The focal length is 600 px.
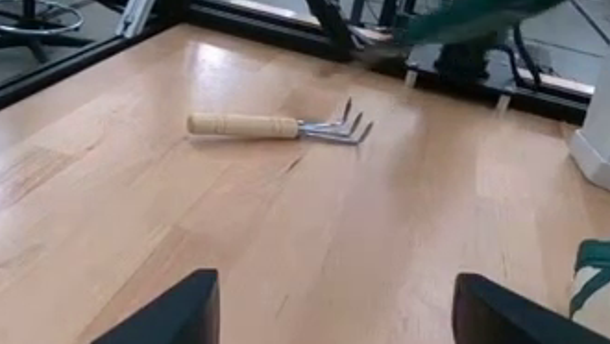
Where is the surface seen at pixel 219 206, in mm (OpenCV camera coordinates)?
(-58, 23, 400)

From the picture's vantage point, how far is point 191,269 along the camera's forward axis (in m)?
0.338

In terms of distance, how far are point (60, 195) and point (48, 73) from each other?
20.4 cm

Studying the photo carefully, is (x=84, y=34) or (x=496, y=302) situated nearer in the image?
(x=496, y=302)

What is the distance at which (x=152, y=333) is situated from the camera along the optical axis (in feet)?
0.255

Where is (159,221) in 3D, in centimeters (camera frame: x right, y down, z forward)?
(-9.1, 3.1, 37.2)

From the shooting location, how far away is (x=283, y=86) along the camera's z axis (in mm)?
621

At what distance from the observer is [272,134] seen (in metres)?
0.498

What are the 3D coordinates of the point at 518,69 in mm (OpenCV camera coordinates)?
(254, -121, 726)

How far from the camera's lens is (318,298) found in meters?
0.336

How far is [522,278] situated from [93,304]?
266mm

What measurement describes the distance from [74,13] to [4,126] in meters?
2.876

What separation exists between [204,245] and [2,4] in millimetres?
2909

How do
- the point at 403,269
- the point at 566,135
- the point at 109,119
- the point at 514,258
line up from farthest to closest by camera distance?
the point at 566,135
the point at 109,119
the point at 514,258
the point at 403,269

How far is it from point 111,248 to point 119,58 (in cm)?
32.0

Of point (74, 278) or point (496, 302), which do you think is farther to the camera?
point (74, 278)

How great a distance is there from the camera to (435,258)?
395 millimetres

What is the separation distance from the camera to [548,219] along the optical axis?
1.550 ft

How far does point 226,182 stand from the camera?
0.429 meters

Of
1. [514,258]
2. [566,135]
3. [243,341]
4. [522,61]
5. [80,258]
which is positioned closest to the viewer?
[243,341]

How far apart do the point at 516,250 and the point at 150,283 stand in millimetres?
252

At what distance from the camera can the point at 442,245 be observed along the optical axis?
41.0 cm
